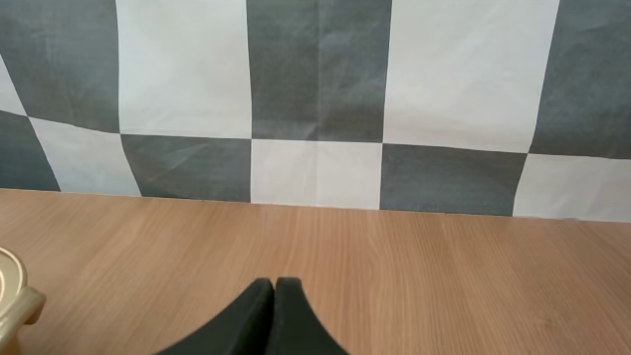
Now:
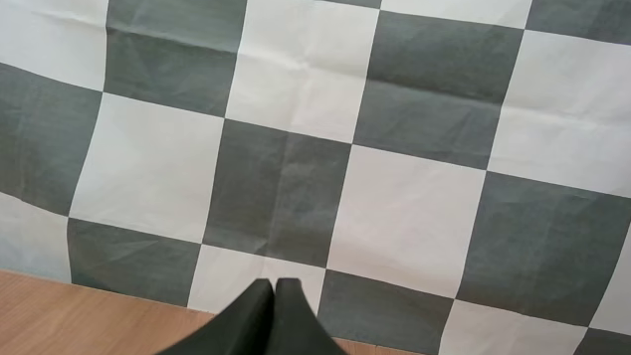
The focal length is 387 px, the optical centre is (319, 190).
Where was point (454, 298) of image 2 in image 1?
[527, 153]
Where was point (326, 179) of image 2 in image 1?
[369, 44]
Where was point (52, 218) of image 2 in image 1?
[106, 137]
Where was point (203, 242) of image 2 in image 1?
[252, 136]
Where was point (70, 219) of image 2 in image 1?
[122, 135]
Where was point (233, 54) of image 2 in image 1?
out of view
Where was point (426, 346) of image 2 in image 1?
[499, 207]
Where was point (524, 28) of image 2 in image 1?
out of view
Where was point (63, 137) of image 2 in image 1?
[91, 54]
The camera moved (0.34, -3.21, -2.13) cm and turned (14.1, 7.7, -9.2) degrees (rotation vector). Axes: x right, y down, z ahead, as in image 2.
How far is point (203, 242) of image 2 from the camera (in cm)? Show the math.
In image 1: (252, 136)
Lens distortion: small
Without the rotation = (252, 136) rotated by (-14.1, -7.7, 9.2) degrees = (200, 217)
Parallax in y = 217 - 242 = -25 px
Pixels from centre = 217 - 190 = 27 px
Depth = (focal length * move down - pixels from centre * move ahead) / parallax = (387 * (-3.21) - 27 * (-2.13)) / (-25) = (-1242.27 - (-57.51)) / (-25) = -1184.76 / (-25) = 47.4 cm
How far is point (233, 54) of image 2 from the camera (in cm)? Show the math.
In image 1: out of view, so can't triangulate
Estimated depth ~ 45.4 cm
